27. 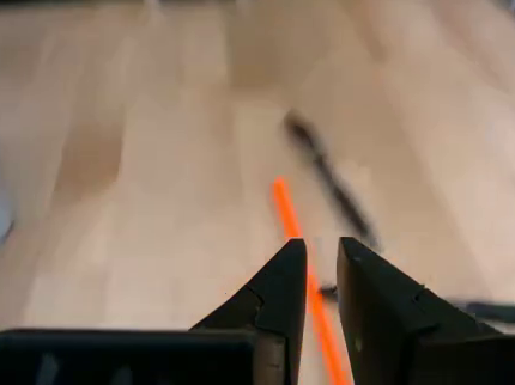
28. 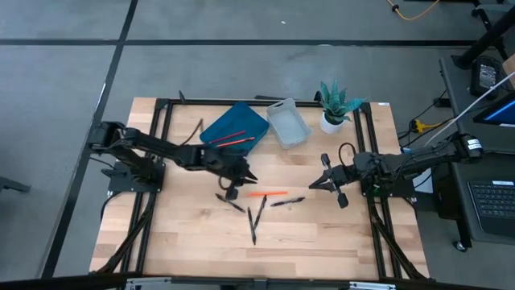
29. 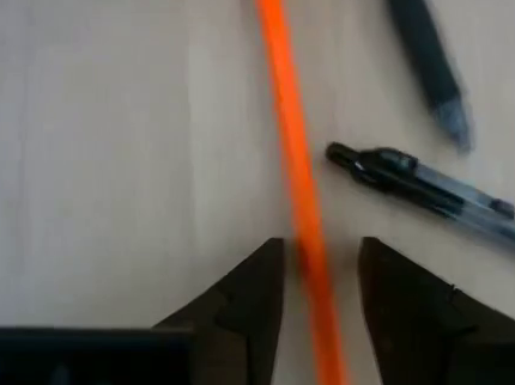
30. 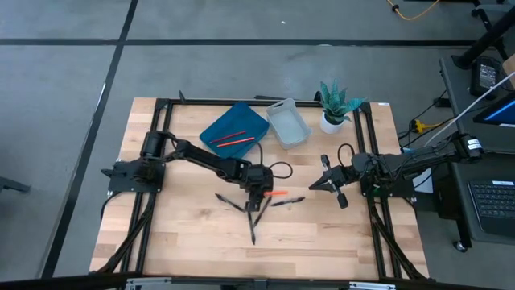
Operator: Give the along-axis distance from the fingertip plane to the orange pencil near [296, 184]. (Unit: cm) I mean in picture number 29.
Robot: Close to 0.6cm.
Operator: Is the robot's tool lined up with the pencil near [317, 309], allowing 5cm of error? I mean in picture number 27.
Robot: Nope.
